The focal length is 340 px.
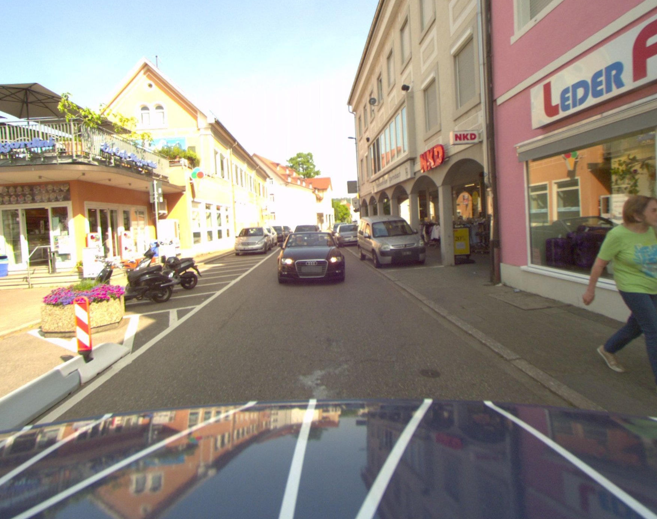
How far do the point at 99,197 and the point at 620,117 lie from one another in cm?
1422

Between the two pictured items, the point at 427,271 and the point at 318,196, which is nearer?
the point at 427,271

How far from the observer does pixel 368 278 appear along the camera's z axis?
414 inches

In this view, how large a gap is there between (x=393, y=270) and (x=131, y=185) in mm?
10197

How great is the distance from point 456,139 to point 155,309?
24.9ft

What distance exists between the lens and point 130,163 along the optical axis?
1228 cm

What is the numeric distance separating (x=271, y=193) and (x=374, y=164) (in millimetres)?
41601

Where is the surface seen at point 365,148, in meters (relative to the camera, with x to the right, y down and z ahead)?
(2.51, -7.65, 23.10)

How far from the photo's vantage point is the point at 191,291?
8740mm

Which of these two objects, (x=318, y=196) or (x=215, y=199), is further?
(x=318, y=196)

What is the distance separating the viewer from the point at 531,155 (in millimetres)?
6009

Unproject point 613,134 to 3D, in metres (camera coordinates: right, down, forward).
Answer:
(3.64, -1.61, 4.41)

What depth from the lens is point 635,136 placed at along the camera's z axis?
4113mm

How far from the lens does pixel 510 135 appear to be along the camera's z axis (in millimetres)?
6716

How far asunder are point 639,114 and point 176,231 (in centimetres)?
1710

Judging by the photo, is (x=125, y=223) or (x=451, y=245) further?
(x=125, y=223)

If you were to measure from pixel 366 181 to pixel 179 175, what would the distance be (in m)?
12.4

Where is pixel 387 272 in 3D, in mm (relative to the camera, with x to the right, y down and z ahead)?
(1887, 400, 11250)

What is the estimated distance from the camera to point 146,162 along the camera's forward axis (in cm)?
1409

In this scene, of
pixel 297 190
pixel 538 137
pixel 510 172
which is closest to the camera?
pixel 538 137

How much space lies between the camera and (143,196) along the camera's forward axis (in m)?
15.0

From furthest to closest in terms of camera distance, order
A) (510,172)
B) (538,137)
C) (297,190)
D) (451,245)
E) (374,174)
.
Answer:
(297,190)
(374,174)
(451,245)
(510,172)
(538,137)

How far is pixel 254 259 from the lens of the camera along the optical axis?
1734 centimetres
